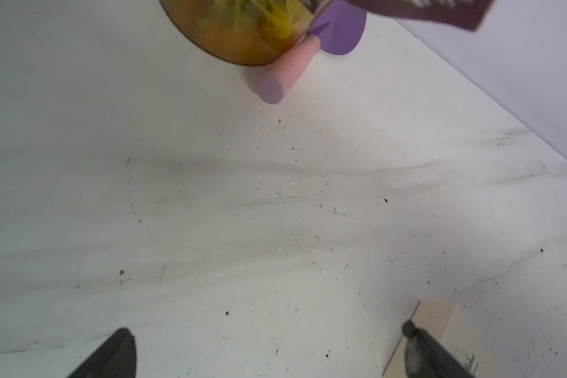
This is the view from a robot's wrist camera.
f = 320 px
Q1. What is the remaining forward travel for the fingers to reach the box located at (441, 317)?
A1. 12.3 centimetres along the approach axis.

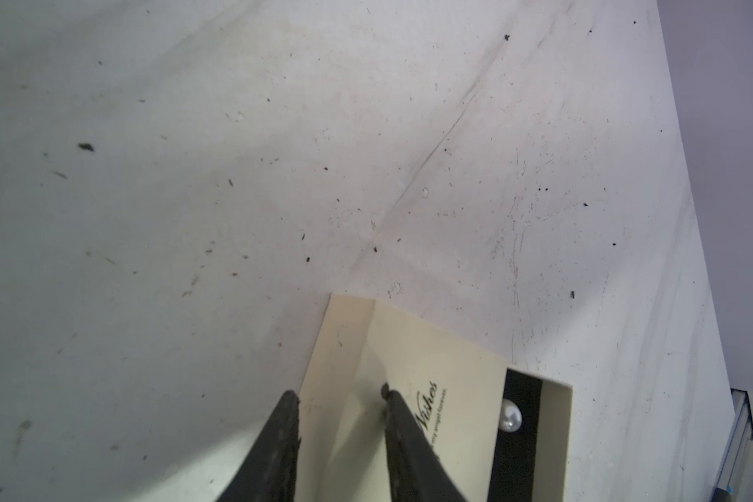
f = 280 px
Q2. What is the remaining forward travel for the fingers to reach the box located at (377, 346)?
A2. 0.9 centimetres along the approach axis.

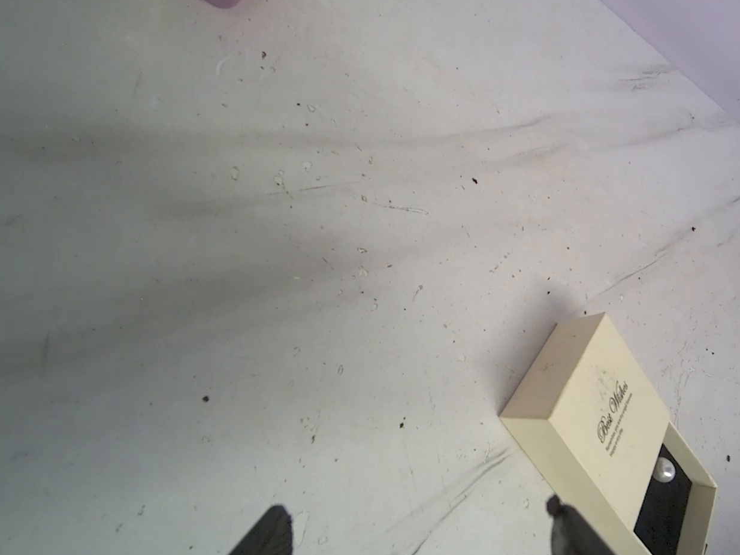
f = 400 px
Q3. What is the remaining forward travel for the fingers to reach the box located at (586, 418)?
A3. 9.9 centimetres along the approach axis.

